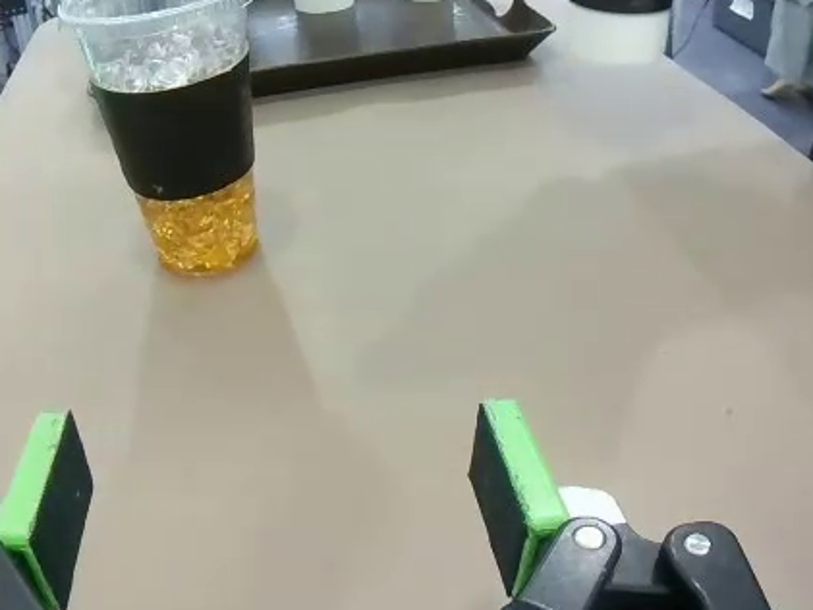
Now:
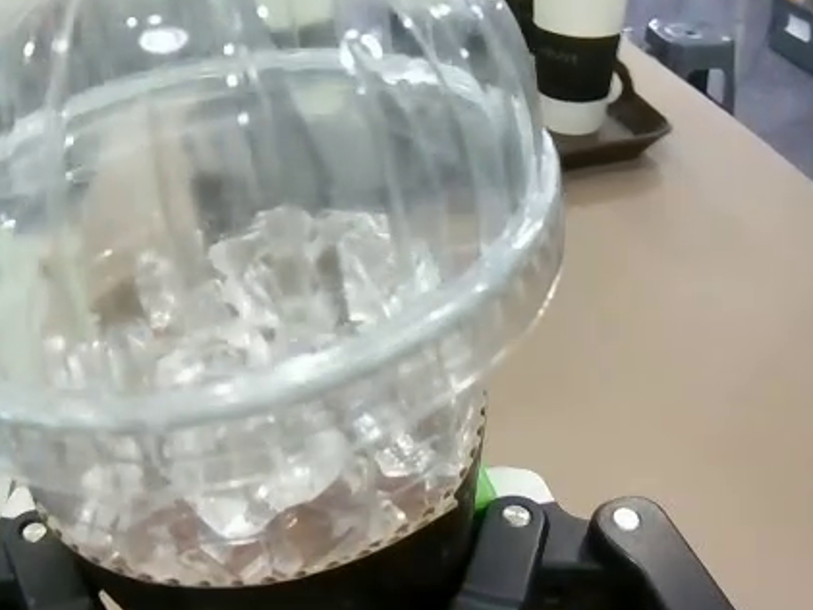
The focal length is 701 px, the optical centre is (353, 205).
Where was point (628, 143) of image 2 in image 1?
[508, 40]
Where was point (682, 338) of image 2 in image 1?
[545, 197]
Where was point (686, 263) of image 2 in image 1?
[558, 138]
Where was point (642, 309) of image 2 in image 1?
[506, 173]
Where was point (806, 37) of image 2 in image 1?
[749, 15]
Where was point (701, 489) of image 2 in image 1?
[553, 322]
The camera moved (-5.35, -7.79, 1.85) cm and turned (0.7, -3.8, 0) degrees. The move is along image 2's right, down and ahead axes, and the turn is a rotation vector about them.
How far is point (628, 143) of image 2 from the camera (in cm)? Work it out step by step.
In image 1: (508, 40)
Lens distortion: too large to triangulate
Depth by eye ≈ 52.1 cm
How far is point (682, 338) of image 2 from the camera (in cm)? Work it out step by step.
In image 1: (545, 197)
Lens distortion: too large to triangulate
Depth by eye ≈ 37.6 cm
